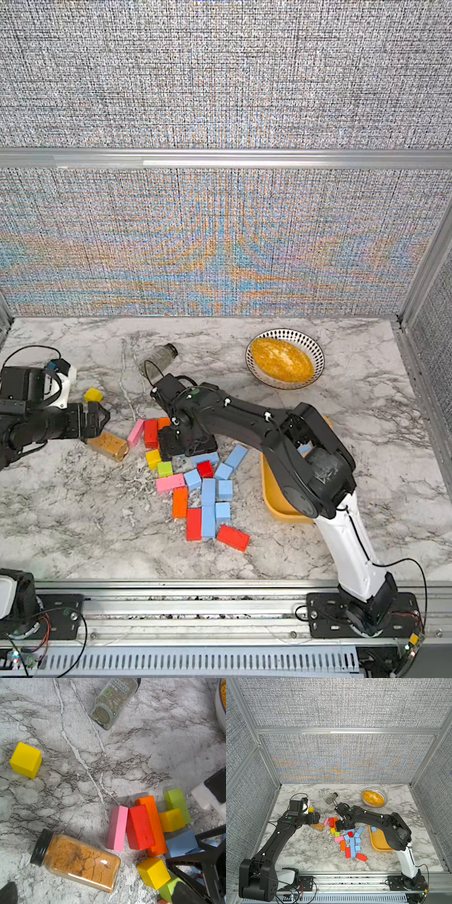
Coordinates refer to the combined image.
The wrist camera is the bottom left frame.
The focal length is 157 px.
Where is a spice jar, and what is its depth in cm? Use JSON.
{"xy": [78, 862], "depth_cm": 18.3}
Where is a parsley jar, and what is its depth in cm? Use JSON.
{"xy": [115, 696], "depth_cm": 24.4}
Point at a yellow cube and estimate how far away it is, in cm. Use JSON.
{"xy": [25, 760], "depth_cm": 20.0}
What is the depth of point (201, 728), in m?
0.341
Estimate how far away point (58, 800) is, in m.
0.230
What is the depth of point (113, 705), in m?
0.242
